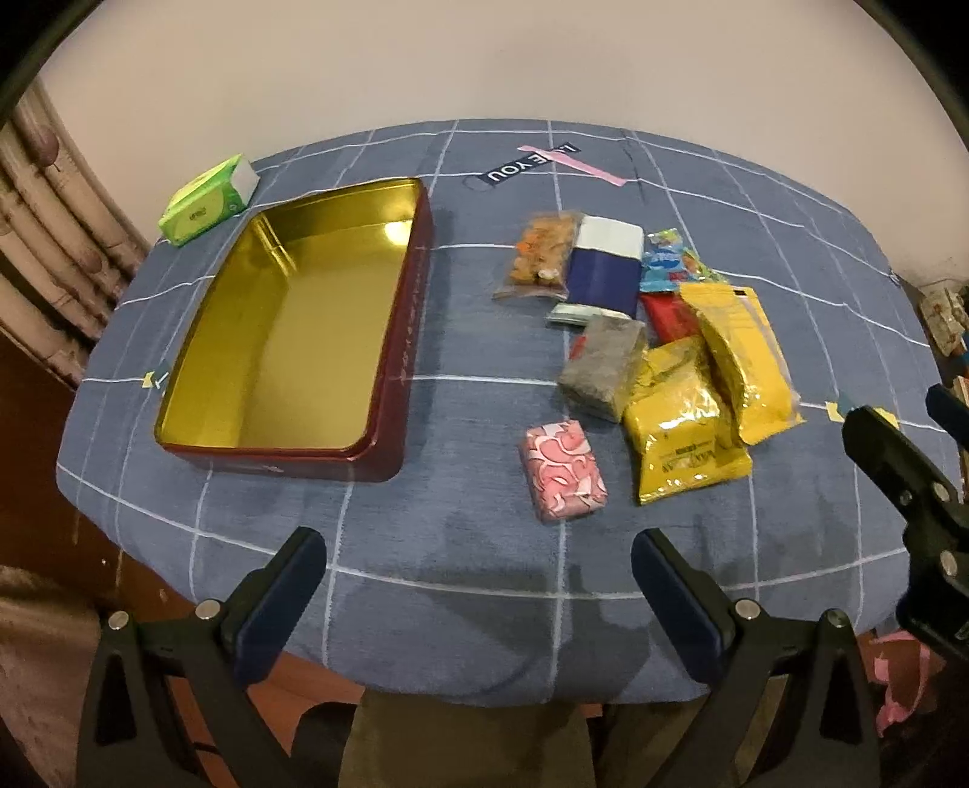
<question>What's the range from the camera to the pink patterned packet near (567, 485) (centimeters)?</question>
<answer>Estimated at 18 centimeters.</answer>
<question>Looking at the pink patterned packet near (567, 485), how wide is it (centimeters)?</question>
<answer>Roughly 3 centimeters.</answer>
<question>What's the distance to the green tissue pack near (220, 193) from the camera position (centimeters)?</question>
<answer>I'd say 32 centimeters.</answer>
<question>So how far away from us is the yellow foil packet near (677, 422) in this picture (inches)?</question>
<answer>It's about 7 inches away.</answer>
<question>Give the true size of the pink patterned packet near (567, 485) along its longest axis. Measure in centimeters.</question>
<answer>5 centimeters, roughly.</answer>
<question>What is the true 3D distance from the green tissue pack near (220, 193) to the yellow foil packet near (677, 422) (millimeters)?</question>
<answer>Somewhere around 546 millimeters.</answer>
